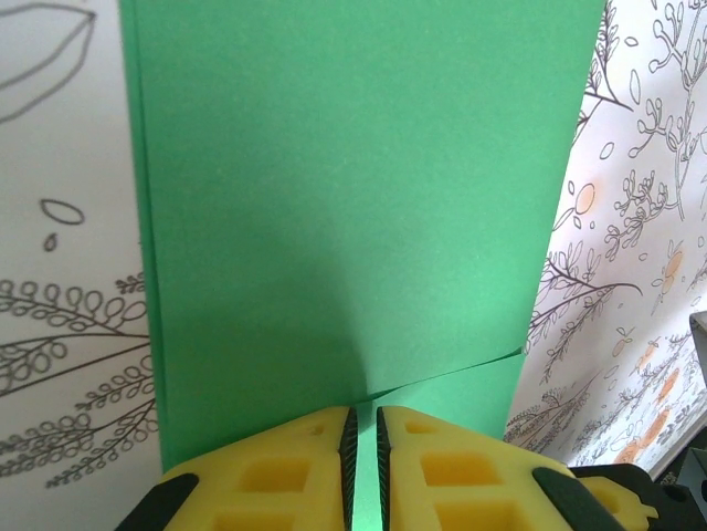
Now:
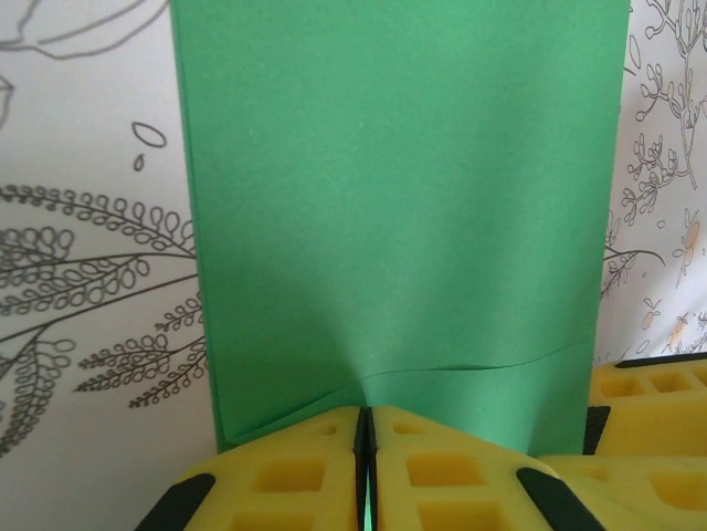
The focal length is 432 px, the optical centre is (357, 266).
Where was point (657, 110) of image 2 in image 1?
[653, 145]
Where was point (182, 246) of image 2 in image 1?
[106, 324]
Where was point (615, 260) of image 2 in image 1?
[592, 295]
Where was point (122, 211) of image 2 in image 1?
[31, 295]
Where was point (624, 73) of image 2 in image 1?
[621, 110]
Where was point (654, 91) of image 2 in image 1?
[651, 126]
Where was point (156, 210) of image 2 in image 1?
[73, 290]
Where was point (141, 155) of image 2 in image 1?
[53, 234]
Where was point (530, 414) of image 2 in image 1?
hidden
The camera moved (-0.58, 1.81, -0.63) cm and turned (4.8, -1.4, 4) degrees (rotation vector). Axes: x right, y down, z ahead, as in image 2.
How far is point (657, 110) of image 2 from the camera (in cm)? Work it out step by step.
Same point in image 1: (653, 145)
Lens distortion: small
Without the rotation = (653, 145) rotated by (-4.8, 1.4, -4) degrees = (654, 161)
Shift in y = 161 - 110 = 51 px
Pixels from centre = 161 - 266 = -105 px
Depth = (focal length * move down - pixels from centre * move ahead) / shift = (432 * 1.81 - (-105) * (-0.63)) / 51 = (781.92 - 66.15) / 51 = 715.77 / 51 = 14.0 cm
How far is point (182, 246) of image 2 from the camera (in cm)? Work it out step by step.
Same point in image 1: (106, 324)
Lens distortion: small
Without the rotation = (106, 324) rotated by (-4.8, 1.4, -4) degrees = (122, 377)
Shift in y = 377 - 246 = 131 px
Pixels from centre = 377 - 266 = 111 px
Depth = (focal length * move down - pixels from centre * move ahead) / shift = (432 * 1.81 - 111 * (-0.63)) / 131 = (781.92 - (-69.93)) / 131 = 851.85 / 131 = 6.5 cm
